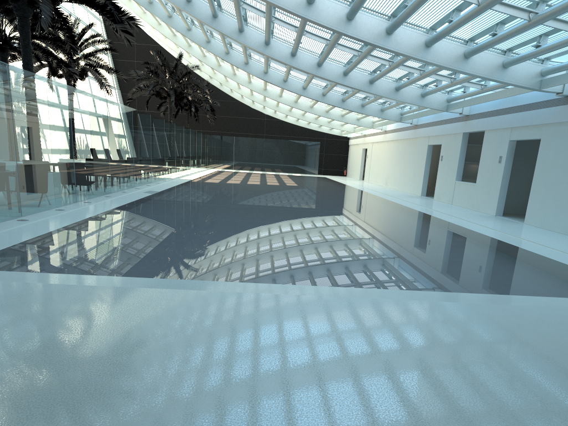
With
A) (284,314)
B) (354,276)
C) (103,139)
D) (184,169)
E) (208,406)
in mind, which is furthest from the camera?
(184,169)

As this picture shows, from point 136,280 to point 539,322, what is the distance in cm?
426

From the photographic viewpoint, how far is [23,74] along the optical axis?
962cm

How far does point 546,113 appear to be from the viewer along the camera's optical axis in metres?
13.3

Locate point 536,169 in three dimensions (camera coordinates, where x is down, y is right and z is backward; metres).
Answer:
(-1.14, 6.79, -13.50)

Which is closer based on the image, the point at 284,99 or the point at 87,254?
the point at 87,254

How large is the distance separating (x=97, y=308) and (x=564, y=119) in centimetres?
1225

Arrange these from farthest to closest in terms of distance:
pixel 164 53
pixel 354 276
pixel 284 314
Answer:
pixel 164 53 → pixel 354 276 → pixel 284 314

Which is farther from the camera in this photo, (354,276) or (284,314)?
(354,276)

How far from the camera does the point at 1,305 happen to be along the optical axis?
421cm

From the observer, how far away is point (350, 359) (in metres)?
3.45

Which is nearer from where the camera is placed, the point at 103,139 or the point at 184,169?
the point at 103,139

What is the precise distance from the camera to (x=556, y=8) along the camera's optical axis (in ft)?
27.8

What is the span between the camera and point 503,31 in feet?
33.8

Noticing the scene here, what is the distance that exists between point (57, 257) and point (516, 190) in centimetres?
1474

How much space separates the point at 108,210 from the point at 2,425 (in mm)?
9508

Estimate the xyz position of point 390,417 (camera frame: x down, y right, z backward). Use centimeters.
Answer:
(117, 61, -263)

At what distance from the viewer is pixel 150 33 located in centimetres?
4098

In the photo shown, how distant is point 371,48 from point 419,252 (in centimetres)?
721

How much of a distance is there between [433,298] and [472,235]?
6.15 meters

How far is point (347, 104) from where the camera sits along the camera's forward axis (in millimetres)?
24183

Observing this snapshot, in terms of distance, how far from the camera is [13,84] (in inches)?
363

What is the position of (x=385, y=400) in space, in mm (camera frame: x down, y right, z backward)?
(1145, 628, -2848)
